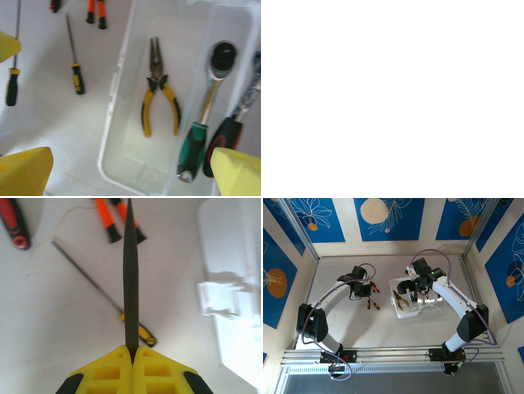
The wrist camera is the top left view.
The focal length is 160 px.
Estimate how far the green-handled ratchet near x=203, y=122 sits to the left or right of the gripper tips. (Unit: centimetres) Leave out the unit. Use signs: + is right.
+8
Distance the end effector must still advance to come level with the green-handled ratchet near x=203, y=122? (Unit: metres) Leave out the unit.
0.07
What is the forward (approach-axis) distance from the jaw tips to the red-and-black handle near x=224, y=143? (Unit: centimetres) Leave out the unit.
5
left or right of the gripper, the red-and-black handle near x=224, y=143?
right
